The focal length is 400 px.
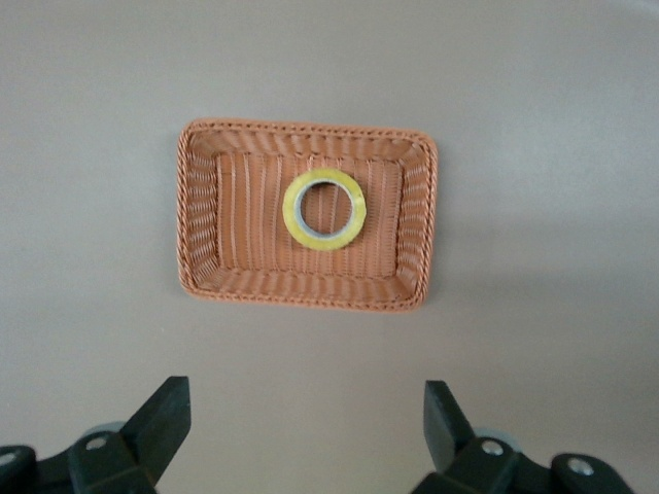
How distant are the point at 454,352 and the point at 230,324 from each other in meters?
0.353

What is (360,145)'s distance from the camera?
0.545 m

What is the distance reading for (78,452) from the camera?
102 mm

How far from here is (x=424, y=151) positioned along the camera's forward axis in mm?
524

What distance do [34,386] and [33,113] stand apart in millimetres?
428

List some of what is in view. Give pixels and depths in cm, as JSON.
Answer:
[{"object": "basket", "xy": [196, 215], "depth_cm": 55.7}]

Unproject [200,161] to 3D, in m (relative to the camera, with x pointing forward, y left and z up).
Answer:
(0.555, 0.185, 0.126)

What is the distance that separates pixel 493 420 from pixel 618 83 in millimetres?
537

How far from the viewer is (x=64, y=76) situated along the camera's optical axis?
575mm

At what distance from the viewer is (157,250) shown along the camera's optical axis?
608 millimetres

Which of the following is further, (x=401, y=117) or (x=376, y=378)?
(x=376, y=378)

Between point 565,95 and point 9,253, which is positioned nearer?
point 565,95

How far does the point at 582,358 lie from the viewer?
620 millimetres

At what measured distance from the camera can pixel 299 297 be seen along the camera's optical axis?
0.555m

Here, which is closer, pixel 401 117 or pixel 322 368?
pixel 401 117

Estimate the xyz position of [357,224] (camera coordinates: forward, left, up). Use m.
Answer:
(0.560, -0.035, 0.037)

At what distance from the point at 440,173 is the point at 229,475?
0.593 meters

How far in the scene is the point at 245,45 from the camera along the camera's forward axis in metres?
0.566
